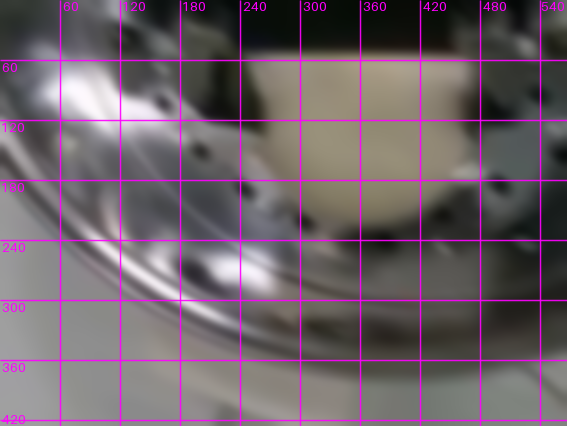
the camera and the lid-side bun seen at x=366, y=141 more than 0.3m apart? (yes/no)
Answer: no
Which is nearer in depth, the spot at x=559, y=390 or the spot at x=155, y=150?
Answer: the spot at x=155, y=150
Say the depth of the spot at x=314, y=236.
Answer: 0.266m
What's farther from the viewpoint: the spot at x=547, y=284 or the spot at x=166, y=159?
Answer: the spot at x=166, y=159
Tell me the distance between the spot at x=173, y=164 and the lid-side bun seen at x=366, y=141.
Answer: 0.081m
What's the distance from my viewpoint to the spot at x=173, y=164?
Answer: 0.267m
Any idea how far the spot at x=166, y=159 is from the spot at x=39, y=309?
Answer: 0.270m
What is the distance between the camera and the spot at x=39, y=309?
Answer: 0.489m
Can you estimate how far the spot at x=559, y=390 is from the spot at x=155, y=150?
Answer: 0.284m
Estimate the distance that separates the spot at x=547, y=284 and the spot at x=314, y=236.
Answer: 0.094m
